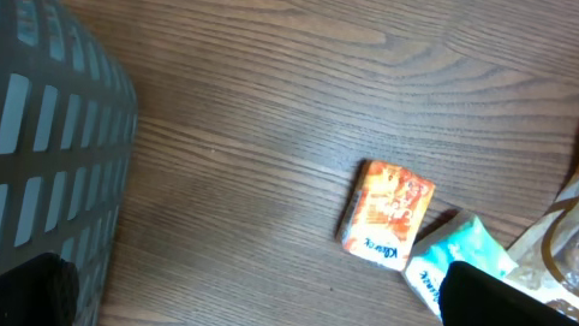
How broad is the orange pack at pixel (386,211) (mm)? ~55 millimetres.
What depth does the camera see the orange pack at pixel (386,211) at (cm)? ~30.5 centimetres.
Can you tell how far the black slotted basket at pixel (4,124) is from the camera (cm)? ~12.2 centimetres.
